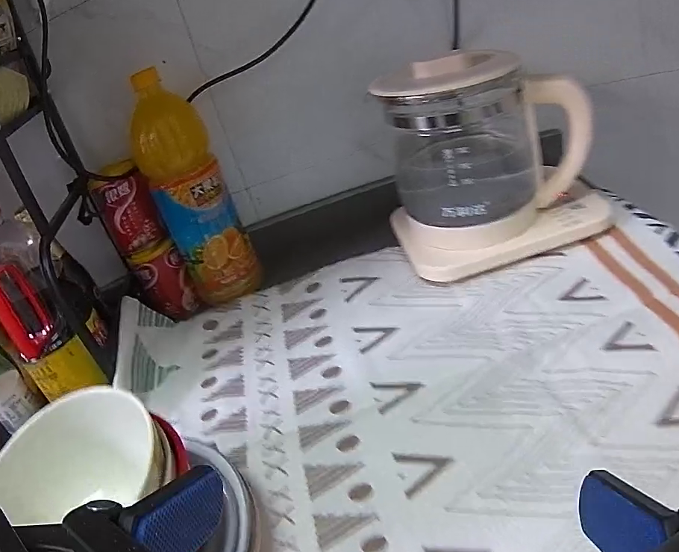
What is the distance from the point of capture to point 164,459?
29.7 cm

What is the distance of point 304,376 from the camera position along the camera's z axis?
1.594 ft

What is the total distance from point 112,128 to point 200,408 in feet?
1.08

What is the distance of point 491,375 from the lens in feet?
1.38

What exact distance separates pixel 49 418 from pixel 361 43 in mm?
491

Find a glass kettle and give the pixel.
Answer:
[473,160]

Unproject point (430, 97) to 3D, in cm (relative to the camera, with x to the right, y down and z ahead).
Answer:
(7.5, -15.5, 45.7)

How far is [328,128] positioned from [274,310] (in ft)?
0.73

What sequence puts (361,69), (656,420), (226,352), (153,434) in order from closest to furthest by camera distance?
(153,434), (656,420), (226,352), (361,69)

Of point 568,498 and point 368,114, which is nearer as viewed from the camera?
point 568,498

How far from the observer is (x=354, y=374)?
1.537 feet

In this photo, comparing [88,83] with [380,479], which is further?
[88,83]

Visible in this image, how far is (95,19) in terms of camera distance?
20.42 inches

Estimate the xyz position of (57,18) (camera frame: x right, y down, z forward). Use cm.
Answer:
(-31.2, -28.7, 50.5)

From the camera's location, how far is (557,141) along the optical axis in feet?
2.23

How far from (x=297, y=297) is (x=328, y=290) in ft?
0.12

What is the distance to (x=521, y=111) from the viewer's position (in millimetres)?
481

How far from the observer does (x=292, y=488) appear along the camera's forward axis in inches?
15.13
